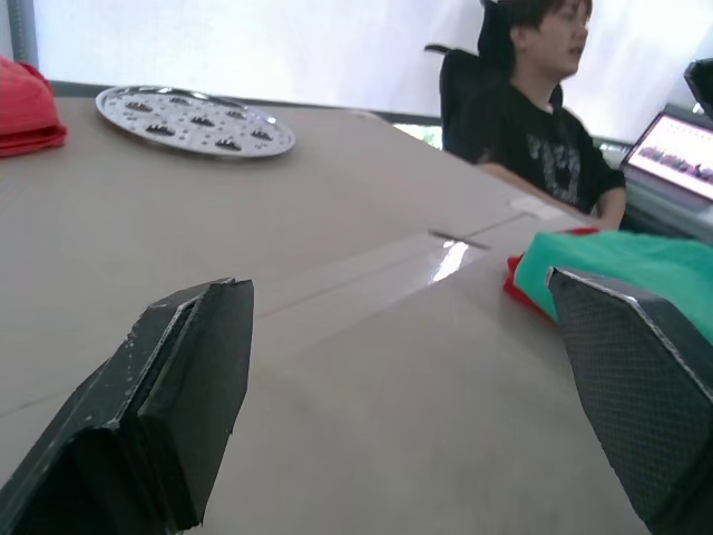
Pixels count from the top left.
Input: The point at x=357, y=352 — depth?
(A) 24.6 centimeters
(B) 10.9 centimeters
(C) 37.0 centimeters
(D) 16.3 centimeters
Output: A
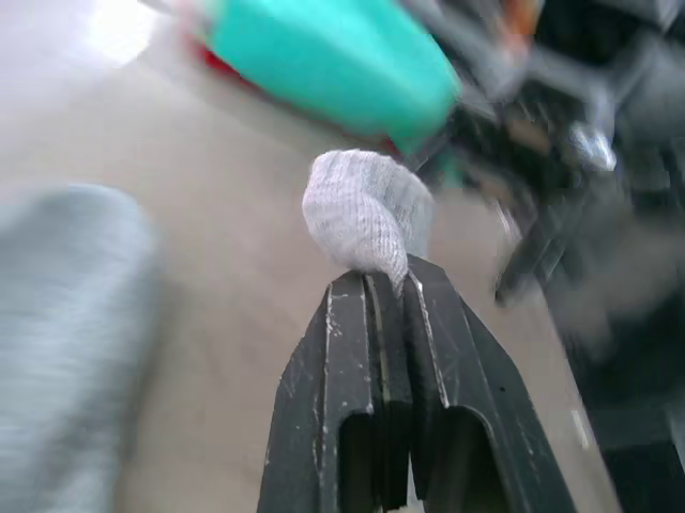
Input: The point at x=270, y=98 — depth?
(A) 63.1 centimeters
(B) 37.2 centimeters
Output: B
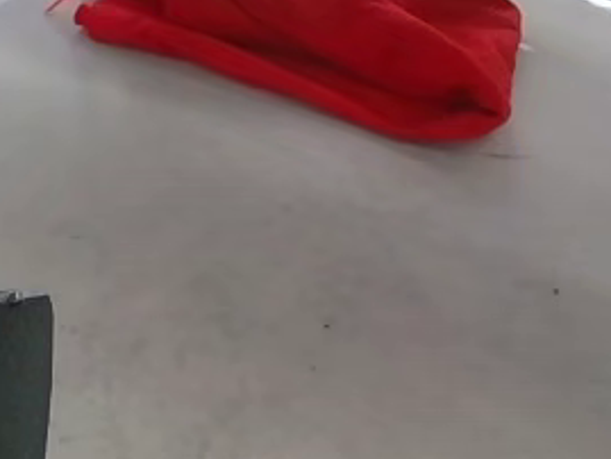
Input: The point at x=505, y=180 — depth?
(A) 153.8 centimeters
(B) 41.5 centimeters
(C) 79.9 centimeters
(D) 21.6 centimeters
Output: B
